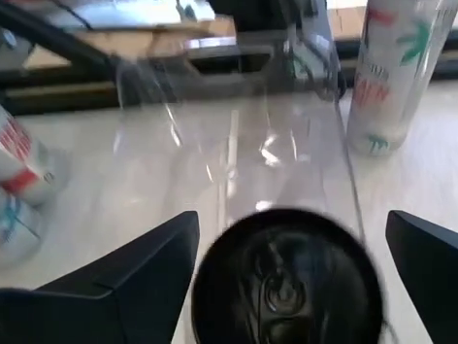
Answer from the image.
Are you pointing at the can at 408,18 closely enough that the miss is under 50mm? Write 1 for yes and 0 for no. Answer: 0
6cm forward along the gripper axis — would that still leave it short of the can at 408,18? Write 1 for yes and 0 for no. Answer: 1
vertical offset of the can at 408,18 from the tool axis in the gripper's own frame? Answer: 76mm up
